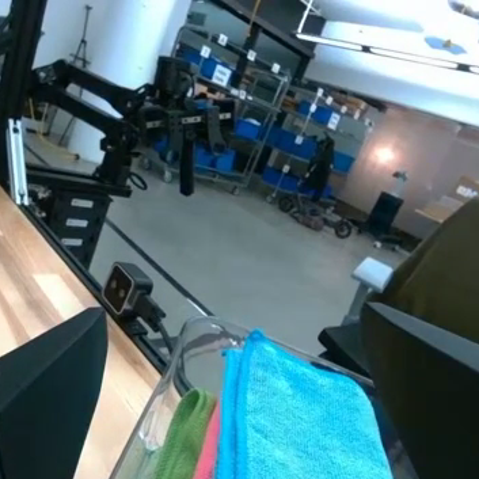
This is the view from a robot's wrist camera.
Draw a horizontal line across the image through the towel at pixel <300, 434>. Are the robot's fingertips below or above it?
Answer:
The robot's fingertips appear above the towel at pixel <300, 434> in the image.
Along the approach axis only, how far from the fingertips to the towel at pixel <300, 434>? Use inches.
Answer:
The towel at pixel <300, 434>: 3.5 in.
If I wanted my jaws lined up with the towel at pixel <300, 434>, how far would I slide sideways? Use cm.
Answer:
Estimate: 4.8 cm to the right.
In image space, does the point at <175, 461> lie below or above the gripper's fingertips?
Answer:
In the shot, the point at <175, 461> is below the gripper's fingertips.
